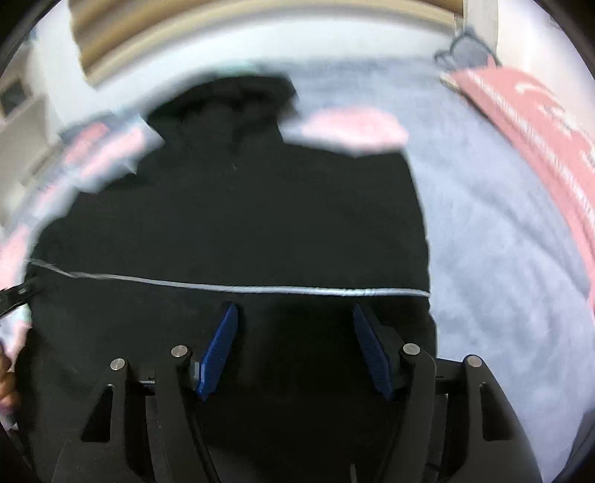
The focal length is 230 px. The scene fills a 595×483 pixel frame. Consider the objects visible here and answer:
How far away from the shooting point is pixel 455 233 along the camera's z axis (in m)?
0.180

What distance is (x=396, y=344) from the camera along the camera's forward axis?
79 millimetres

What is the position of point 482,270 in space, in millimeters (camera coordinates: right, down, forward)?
(165, 19, 155)

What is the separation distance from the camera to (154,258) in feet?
0.566

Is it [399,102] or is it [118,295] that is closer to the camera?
[118,295]

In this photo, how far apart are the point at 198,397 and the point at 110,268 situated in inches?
7.62

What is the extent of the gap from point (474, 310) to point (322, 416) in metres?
0.140

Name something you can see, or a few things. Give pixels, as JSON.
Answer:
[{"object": "pink quilted pillow", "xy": [539, 122]}]

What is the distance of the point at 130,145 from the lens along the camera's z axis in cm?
37.2

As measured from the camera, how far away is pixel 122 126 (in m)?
0.485

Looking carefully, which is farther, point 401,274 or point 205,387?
point 401,274

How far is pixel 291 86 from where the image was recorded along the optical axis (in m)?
0.285

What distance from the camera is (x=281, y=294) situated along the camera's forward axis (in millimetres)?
140

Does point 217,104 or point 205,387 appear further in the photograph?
point 217,104

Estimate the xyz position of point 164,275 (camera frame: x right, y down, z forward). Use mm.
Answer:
(-105, 21, 161)

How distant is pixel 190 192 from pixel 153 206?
0.156 ft

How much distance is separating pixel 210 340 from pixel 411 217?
159mm

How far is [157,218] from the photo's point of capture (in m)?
0.200
